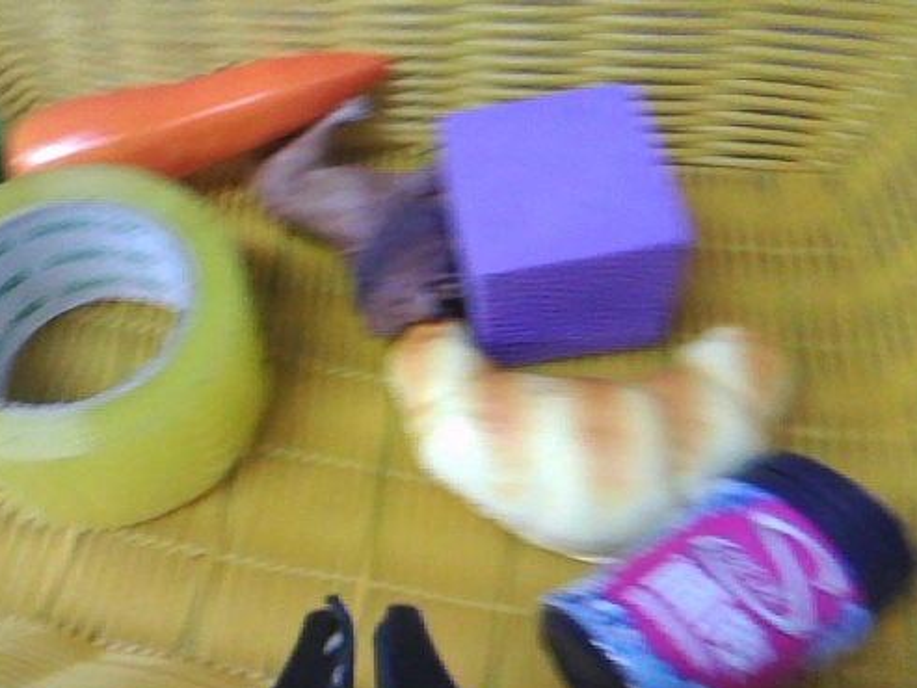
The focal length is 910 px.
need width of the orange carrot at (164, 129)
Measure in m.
It measures about 0.030 m.
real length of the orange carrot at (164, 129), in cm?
Approximately 13.6 cm.
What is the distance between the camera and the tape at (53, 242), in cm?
Close to 30.8 cm.
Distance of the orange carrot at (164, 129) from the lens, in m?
0.330 m or so.
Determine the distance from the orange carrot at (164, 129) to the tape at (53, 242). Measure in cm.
About 6.0 cm.
